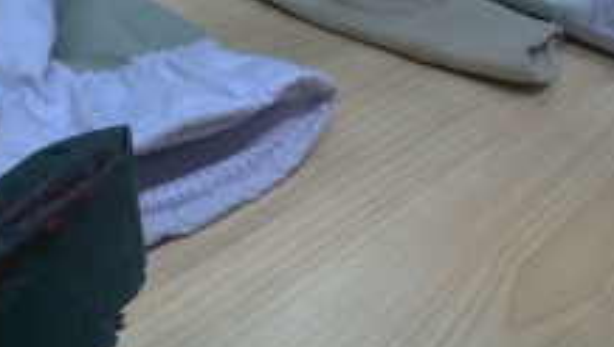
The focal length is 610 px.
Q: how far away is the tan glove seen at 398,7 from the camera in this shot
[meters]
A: About 0.328 meters from the camera.
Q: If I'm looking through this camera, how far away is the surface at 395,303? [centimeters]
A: 17.3 centimeters, roughly.
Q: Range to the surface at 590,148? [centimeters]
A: The surface at 590,148 sits about 24.1 centimeters away.
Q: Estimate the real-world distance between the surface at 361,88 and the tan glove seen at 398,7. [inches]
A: approx 3.1 inches
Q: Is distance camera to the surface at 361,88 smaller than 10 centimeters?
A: no
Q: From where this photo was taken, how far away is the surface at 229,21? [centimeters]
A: The camera is 33.7 centimeters from the surface at 229,21.
